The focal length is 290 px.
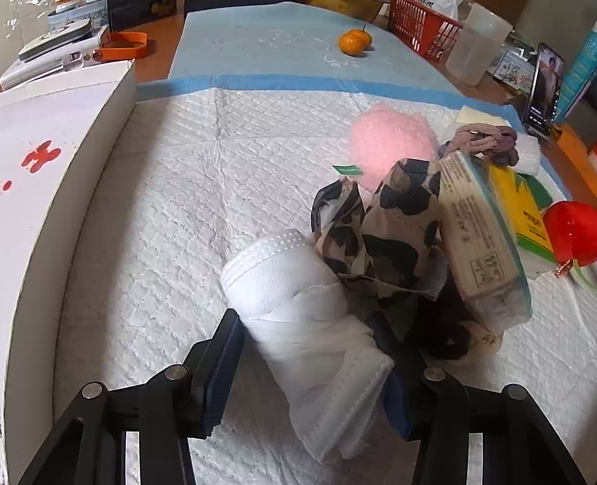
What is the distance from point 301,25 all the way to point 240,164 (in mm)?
347

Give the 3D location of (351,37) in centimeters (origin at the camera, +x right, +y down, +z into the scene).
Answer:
(6.9, -27.3, 31.6)

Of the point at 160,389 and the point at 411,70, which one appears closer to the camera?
the point at 160,389

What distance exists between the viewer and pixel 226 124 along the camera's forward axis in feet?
0.652

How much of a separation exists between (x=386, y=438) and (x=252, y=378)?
67 mm

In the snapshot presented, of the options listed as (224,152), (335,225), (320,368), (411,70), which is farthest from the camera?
(411,70)

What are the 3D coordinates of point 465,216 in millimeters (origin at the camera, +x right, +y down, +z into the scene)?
(65, -10, 101)

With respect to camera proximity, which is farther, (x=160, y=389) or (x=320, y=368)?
(x=320, y=368)

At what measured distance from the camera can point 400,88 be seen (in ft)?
0.964

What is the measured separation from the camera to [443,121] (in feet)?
0.899

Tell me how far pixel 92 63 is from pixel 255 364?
0.356 metres

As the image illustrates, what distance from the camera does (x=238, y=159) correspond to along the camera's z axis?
0.591 ft

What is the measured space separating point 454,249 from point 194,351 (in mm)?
100

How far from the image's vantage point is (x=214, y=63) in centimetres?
25.7

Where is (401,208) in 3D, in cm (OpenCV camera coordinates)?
(3.7, -1.2, 10.2)

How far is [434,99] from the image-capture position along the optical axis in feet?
0.979

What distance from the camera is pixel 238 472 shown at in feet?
0.293

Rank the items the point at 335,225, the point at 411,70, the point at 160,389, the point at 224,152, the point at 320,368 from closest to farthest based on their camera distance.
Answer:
the point at 160,389 → the point at 320,368 → the point at 335,225 → the point at 224,152 → the point at 411,70

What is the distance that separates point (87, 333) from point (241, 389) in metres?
0.076

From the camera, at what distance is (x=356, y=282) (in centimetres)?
11.6

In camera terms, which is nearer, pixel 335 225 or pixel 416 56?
pixel 335 225

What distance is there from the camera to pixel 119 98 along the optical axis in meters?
0.157

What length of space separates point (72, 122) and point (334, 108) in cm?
23.2
